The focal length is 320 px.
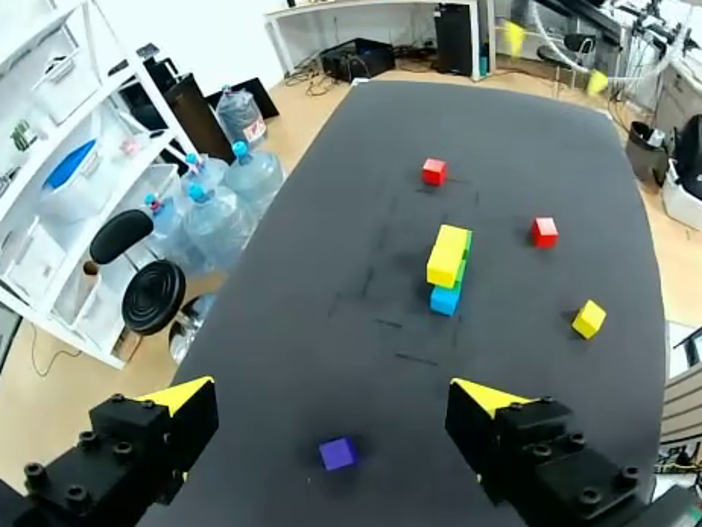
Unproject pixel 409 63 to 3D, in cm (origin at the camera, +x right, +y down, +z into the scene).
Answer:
(52.9, -172.3, 233.8)

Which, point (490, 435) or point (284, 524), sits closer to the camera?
point (490, 435)

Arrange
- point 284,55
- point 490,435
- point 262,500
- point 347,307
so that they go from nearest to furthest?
1. point 490,435
2. point 262,500
3. point 347,307
4. point 284,55

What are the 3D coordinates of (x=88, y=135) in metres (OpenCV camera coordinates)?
(-1.383, -0.695, 1.178)

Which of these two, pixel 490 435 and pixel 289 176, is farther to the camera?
pixel 289 176

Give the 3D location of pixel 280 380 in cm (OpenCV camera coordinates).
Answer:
(-8.7, 14.7, 37.5)

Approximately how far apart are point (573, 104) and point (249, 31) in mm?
2461

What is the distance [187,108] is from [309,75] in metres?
1.478

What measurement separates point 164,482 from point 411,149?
23.71 inches

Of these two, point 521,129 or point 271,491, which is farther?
point 521,129

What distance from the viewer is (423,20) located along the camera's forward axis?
2.289m

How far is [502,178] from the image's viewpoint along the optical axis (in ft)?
1.609

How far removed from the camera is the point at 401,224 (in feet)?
1.559

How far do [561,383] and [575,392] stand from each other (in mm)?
24

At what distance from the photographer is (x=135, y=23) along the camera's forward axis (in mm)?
1178

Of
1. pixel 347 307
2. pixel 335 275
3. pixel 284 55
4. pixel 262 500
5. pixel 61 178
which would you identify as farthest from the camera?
pixel 284 55

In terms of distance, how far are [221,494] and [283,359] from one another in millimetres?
203

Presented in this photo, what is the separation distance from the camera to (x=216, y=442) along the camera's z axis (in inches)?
13.32

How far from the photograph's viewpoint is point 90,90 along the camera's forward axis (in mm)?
822

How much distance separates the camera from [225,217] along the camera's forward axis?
1.168 m

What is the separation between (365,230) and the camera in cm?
48.2

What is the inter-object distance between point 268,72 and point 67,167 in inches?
78.87

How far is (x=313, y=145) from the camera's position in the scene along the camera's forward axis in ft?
2.073
